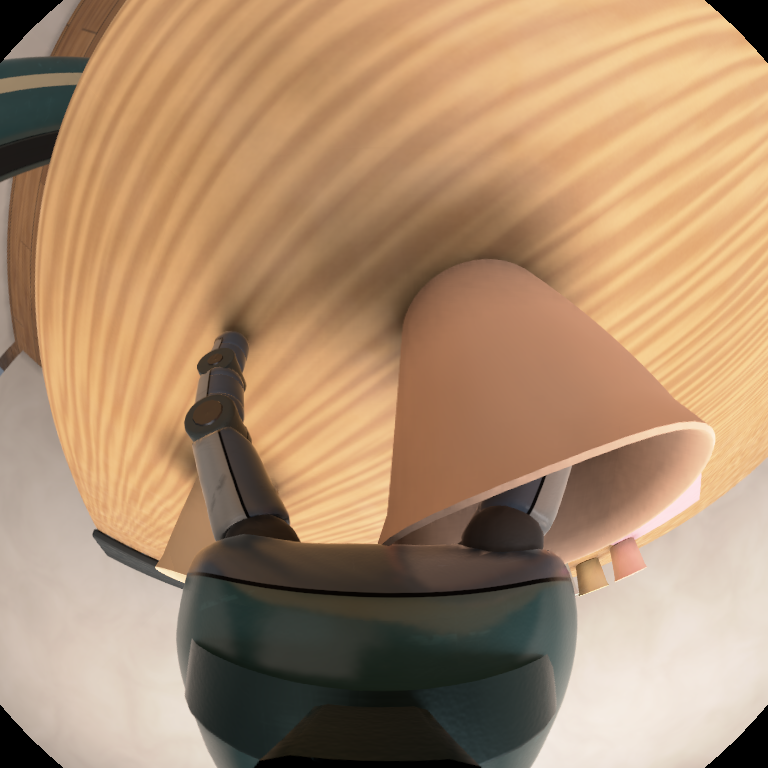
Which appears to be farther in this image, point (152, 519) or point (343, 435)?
point (152, 519)

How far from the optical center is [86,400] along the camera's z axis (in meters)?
0.15

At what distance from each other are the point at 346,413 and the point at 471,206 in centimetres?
11.3

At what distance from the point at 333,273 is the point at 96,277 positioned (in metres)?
0.12

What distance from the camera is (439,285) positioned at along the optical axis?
94 millimetres

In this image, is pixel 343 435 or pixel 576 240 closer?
pixel 576 240

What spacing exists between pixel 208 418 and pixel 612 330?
17.2 cm

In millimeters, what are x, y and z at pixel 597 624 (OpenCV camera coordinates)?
(1184, 1334, 984)

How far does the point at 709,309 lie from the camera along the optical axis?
0.332 ft

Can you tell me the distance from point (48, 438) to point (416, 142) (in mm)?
2214

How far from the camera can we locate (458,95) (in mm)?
60

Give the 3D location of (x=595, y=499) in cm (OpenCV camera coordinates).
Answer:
(7.3, 4.0, 8.1)

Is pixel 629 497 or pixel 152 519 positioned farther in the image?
pixel 152 519

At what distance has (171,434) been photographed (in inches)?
6.78

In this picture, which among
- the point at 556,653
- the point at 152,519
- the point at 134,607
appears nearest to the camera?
the point at 556,653

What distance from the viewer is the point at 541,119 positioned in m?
0.06

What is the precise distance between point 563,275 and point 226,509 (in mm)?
136

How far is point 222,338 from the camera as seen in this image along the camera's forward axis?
10.9cm

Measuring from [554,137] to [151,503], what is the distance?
0.46 meters

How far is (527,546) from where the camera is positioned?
1.66 inches

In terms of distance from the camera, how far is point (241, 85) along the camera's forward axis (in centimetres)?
5.4

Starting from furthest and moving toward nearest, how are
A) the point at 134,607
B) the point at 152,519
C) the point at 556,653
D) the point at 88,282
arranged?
the point at 134,607, the point at 152,519, the point at 88,282, the point at 556,653

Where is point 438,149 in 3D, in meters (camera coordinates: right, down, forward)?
(0.017, -0.074, 0.074)
